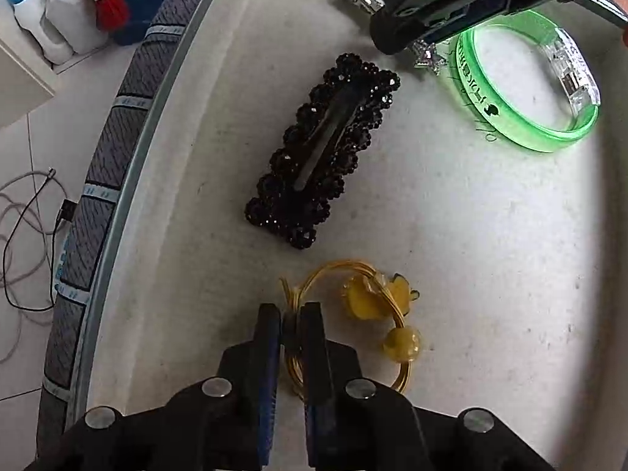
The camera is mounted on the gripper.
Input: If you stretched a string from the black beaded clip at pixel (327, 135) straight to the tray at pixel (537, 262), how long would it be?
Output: ~10.0cm
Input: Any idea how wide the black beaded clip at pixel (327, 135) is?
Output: ~2.9cm
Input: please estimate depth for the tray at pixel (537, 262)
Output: ~13.0cm
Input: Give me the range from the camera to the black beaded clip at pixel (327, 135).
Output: ~13.6cm
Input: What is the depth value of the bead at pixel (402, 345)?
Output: ~11.7cm
